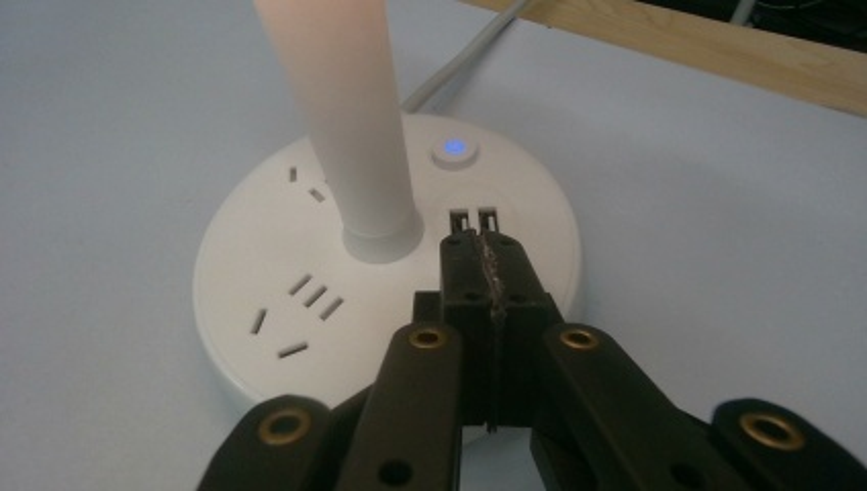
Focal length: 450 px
- Can you tell how far the small blue-lit button near column 457, row 148 is from the camera? Roughly is fine.
- 6 inches.
